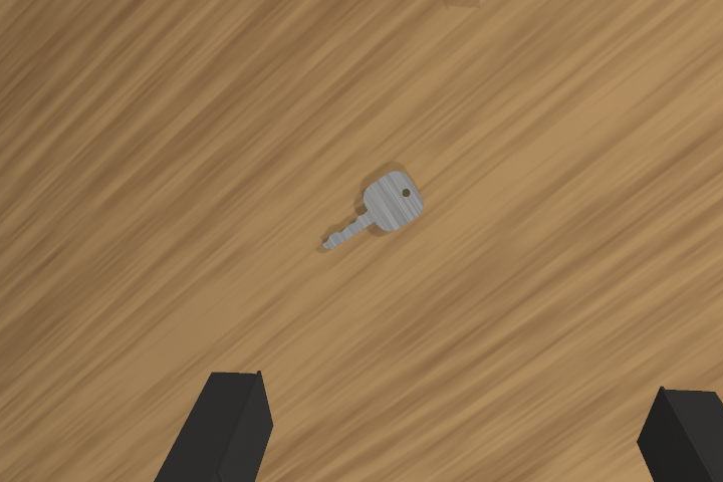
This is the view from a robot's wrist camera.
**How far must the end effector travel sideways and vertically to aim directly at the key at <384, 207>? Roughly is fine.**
29 mm left, 6 mm up

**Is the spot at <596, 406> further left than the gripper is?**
no

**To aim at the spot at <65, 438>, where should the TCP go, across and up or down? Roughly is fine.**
204 mm left, 118 mm down

